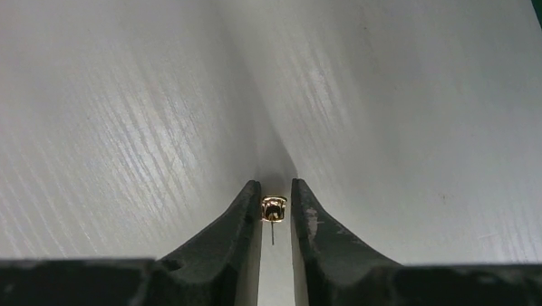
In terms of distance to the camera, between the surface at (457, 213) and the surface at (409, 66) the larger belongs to the surface at (457, 213).
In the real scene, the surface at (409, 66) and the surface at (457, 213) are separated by 6.6 cm, point to point.
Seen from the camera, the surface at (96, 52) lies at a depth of 13.2 cm.
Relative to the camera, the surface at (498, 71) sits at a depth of 14.2 cm.
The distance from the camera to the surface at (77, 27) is 12.9 cm.
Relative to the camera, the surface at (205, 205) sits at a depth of 15.2 cm.
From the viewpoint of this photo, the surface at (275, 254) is 16.1 cm away.
